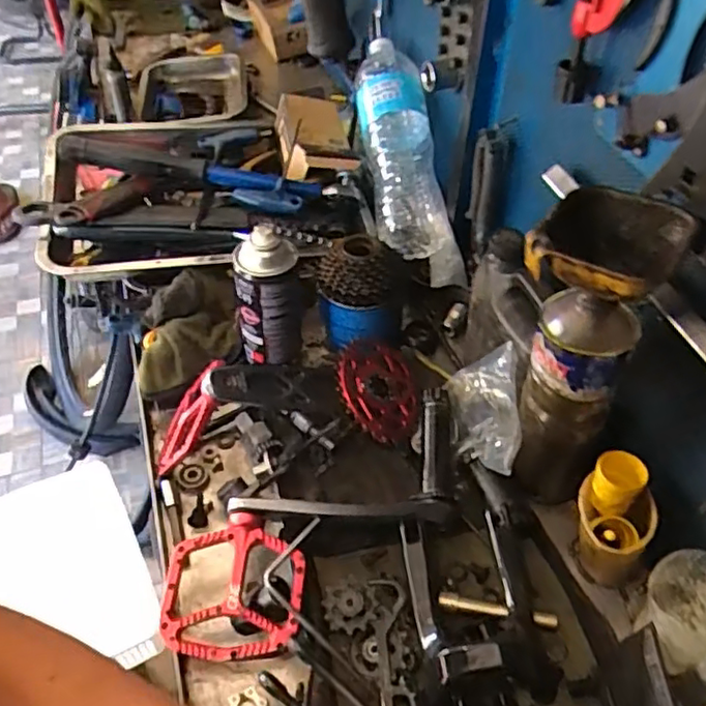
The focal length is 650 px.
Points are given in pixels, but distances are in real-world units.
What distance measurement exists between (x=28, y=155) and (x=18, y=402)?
1.222 metres

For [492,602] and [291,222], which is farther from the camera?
[291,222]

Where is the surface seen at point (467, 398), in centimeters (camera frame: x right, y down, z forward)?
(11.7, 4.6, 65.8)

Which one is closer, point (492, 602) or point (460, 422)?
point (492, 602)

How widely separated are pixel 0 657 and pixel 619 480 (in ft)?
1.501

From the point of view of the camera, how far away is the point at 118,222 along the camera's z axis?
0.760 meters

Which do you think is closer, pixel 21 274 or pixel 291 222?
pixel 291 222

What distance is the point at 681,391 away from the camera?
550 mm

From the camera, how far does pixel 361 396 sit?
2.233 ft

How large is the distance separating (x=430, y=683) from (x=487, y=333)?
32.1 cm

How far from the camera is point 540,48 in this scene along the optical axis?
607mm

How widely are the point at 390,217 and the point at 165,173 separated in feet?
0.931

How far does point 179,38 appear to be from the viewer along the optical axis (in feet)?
4.507

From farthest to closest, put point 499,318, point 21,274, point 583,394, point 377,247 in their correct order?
1. point 21,274
2. point 377,247
3. point 499,318
4. point 583,394

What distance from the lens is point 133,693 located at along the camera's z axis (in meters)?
0.366

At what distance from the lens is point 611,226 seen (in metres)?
0.461

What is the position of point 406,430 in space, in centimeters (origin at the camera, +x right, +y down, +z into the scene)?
(5.7, 8.1, 68.0)

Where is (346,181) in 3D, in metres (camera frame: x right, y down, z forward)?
(-0.008, -0.222, 0.840)

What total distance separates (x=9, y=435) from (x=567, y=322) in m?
1.660

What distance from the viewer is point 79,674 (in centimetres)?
36.3

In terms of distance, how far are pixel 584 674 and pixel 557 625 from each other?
41 millimetres

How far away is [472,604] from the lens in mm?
553

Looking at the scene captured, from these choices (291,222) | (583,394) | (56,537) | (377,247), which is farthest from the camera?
(56,537)
